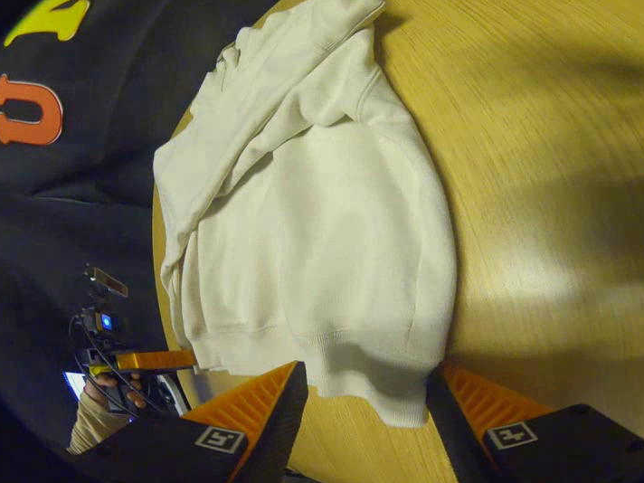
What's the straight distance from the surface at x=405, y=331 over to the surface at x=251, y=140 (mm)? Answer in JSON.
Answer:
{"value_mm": 203}
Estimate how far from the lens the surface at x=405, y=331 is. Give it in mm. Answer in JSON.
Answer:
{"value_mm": 137}
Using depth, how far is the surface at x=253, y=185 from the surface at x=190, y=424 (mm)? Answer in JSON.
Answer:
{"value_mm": 232}
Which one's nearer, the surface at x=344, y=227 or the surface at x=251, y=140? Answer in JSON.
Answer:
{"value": "surface at x=344, y=227"}
